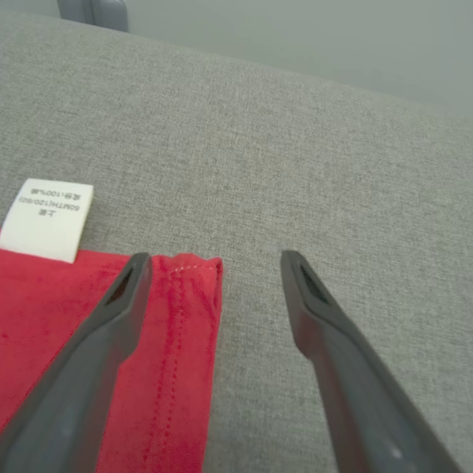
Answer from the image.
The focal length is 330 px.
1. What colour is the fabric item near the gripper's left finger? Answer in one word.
Red
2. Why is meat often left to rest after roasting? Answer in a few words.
To help it keep its juices
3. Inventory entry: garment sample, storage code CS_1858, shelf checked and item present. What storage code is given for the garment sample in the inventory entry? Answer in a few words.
CS_1858
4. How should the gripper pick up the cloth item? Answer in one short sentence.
Pinch it gently by a stitched edge and lift slowly so the fabric doesn't slip or snag.
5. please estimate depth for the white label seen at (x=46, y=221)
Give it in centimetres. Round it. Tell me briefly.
Looking through the camera, the white label seen at (x=46, y=221) is about 12 centimetres away.
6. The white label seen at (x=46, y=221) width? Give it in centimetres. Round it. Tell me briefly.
The real width of the white label seen at (x=46, y=221) is roughly 3 centimetres.
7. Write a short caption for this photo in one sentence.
A two-fingered gripper reaches toward a piece of clothing or cloth lying on a textured surface.
